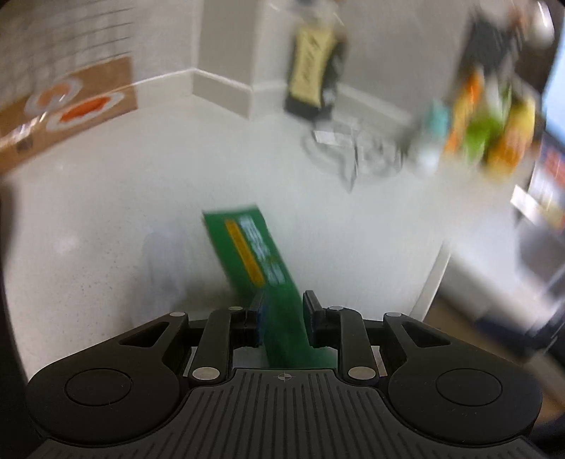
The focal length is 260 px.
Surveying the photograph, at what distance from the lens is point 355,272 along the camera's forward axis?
239 millimetres

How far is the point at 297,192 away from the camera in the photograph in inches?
12.12

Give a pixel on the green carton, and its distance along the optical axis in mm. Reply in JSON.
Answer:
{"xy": [254, 250], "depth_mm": 239}

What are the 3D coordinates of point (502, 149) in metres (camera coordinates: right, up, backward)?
(0.518, 0.202, -0.440)

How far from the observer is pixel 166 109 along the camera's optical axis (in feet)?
1.391

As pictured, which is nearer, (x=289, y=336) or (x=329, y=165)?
(x=289, y=336)

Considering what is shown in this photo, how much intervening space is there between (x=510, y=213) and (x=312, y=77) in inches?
18.54

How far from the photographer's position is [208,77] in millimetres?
441

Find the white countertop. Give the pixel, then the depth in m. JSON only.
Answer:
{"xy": [106, 211], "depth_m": 0.242}

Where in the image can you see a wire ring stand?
(353,155)

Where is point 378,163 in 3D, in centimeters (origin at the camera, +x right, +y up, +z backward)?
(14.9, 11.2, -38.7)

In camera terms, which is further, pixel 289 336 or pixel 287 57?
pixel 287 57

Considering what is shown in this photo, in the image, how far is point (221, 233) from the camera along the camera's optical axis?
0.807 feet

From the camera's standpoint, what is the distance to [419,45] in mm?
347

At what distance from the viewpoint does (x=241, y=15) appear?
330 mm

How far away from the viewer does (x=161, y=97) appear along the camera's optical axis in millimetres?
449

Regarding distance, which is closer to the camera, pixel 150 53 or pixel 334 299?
pixel 334 299

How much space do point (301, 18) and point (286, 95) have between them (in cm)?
15.6

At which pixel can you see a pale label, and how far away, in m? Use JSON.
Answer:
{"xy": [311, 66], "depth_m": 0.376}

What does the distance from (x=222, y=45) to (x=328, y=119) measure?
249 millimetres

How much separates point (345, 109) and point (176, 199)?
1.208ft
